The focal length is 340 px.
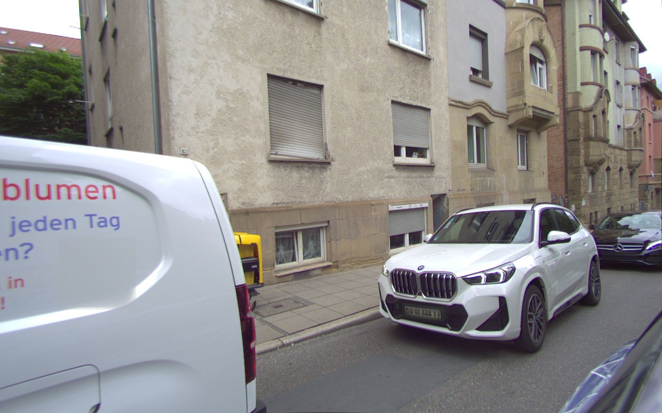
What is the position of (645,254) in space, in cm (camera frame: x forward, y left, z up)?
(810, -754, -118)

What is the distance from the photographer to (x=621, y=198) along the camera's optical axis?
25.4 metres

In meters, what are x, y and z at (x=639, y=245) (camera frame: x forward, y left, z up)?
(8.26, -7.56, -1.00)

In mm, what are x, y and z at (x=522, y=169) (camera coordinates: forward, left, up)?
(14966, -8584, 1409)

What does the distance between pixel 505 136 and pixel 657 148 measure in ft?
120

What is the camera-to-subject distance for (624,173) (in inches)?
1072

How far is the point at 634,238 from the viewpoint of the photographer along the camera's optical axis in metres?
8.21

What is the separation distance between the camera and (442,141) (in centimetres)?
1085

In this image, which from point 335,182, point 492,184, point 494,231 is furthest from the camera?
point 492,184

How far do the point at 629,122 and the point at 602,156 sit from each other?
11.4 m

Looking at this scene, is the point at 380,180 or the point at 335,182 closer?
the point at 335,182

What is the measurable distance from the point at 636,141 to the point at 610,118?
32.2 feet

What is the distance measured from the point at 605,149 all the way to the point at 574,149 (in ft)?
7.80

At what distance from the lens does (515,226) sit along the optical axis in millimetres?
6264

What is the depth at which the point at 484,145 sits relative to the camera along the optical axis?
13.5 meters

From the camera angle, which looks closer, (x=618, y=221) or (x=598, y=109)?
(x=618, y=221)

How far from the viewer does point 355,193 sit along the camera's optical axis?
27.7ft

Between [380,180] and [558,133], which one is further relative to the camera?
[558,133]

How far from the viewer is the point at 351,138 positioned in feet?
27.2

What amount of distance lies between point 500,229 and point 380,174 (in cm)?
339

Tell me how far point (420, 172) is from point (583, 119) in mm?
15971

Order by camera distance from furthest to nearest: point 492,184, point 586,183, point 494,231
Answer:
point 586,183 > point 492,184 > point 494,231

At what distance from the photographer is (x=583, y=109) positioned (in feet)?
64.8
